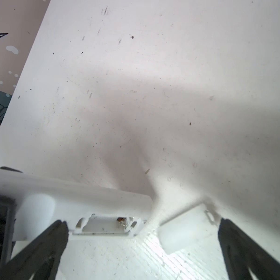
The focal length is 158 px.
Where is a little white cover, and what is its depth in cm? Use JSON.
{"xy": [184, 230], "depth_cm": 16.0}
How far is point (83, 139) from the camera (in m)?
0.253
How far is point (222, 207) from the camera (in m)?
0.149
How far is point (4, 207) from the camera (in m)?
0.091
